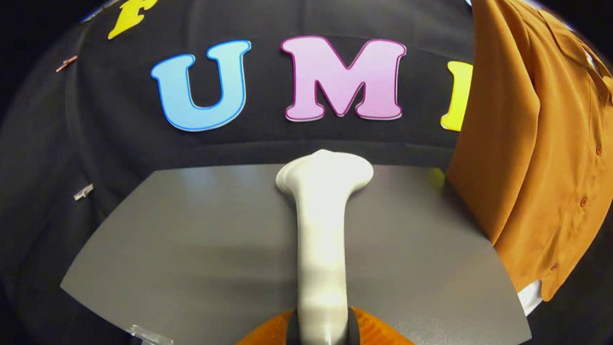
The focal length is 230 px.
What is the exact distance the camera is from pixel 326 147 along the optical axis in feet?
2.383

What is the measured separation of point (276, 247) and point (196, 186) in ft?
0.658

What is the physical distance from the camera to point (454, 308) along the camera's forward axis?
12.4cm

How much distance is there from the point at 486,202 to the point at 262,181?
29.8cm

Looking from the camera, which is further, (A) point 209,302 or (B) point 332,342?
(A) point 209,302

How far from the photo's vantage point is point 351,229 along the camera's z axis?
0.225m

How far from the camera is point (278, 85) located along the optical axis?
0.621 metres

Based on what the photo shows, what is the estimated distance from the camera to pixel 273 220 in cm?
24.9

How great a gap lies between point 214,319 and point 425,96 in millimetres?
798

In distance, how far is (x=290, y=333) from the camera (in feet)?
0.299

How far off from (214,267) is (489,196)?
0.306 meters

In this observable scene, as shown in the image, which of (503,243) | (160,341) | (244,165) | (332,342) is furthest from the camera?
(244,165)

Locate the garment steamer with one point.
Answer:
(322,245)

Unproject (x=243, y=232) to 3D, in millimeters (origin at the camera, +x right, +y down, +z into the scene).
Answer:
(-69, 71, 235)

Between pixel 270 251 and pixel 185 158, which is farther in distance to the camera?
pixel 185 158

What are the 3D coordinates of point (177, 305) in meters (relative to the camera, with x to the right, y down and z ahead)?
(-0.119, 0.127, 0.149)

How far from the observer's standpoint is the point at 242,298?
0.158m

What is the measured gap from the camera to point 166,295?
158 mm
